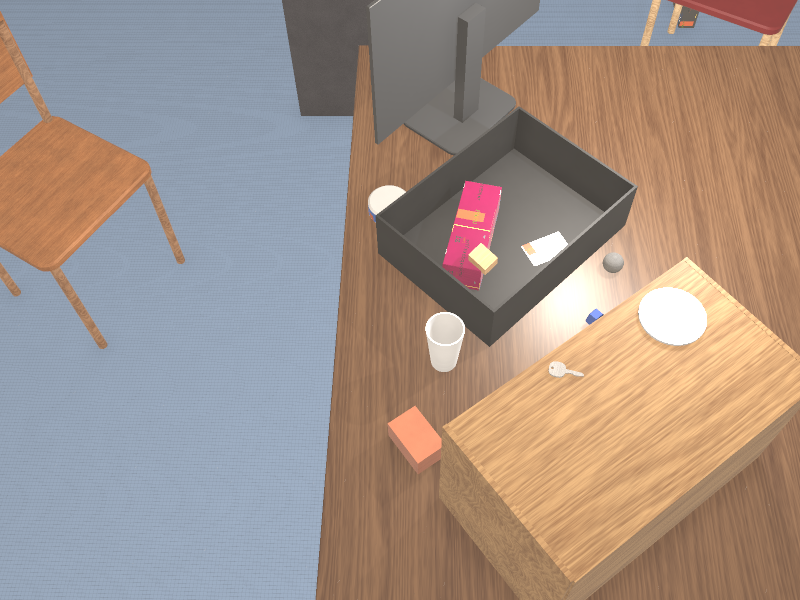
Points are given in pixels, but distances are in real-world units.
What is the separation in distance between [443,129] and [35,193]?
1267 millimetres

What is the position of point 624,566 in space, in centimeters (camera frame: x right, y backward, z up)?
(35.1, -133.7, -41.7)

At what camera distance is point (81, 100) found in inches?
129.02

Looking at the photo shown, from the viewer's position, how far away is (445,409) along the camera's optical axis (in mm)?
1507

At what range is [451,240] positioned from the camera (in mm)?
1621

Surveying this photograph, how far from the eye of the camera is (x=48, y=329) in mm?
2722

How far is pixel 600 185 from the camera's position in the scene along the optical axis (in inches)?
66.57

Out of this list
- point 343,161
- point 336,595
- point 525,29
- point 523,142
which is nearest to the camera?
point 336,595

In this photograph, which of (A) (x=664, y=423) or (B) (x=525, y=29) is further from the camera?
(B) (x=525, y=29)

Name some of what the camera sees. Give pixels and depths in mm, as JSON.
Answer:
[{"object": "box", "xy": [472, 231], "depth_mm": 1632}, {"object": "key", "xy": [561, 370], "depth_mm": 1225}]

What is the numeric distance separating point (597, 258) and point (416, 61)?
1.698 ft

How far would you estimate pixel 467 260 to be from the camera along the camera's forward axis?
1.595 metres

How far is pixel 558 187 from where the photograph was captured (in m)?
1.771

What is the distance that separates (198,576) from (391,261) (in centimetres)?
115.2

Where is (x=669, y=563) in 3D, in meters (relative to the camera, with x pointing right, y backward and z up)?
(0.427, -1.353, -0.417)

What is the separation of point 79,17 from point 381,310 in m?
2.603

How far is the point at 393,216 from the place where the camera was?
163.5 centimetres

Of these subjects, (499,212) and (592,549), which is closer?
(592,549)
